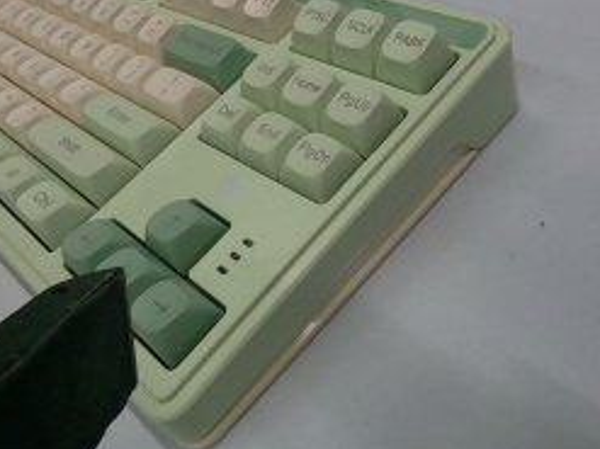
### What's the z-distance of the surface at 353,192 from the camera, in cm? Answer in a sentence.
From the viewpoint of this photo, the surface at 353,192 is 14.3 cm away.

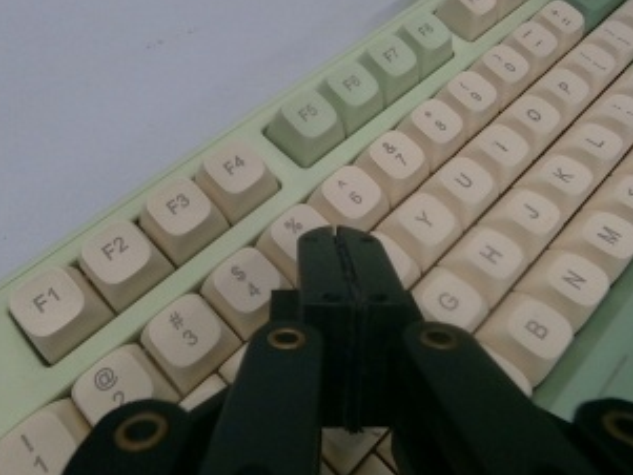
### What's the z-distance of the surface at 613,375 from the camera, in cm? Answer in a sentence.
From the viewpoint of this photo, the surface at 613,375 is 10.9 cm away.

